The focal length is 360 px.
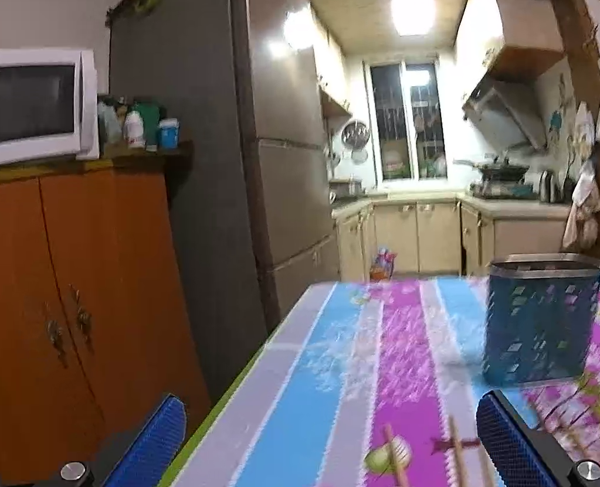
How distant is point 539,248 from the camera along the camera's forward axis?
1.567 metres

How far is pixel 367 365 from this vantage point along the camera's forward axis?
46.2 centimetres

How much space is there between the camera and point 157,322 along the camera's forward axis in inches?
35.09

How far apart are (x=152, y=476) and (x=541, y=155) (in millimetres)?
2700

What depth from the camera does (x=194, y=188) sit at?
3.421 ft

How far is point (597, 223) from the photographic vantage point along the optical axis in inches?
50.05

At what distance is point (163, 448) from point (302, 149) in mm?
1197

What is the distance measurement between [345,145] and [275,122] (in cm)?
274.2

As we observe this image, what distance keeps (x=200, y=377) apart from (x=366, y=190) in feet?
9.760

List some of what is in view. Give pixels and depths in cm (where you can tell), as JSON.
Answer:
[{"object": "grey fridge", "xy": [225, 153], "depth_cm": 98.7}, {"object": "orange cabinet", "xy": [7, 312]}, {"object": "white microwave", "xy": [17, 109]}]

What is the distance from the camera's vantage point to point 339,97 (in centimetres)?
295.9

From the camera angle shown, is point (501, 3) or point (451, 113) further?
point (451, 113)

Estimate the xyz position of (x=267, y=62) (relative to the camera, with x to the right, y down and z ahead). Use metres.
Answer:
(-0.106, -0.548, 0.989)

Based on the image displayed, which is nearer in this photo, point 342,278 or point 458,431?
point 458,431

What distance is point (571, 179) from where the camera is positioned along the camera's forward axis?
1585mm

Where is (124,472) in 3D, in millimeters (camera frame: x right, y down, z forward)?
(-45, 54, 68)

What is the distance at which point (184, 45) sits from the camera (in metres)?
0.985

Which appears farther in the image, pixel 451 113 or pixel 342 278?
pixel 451 113
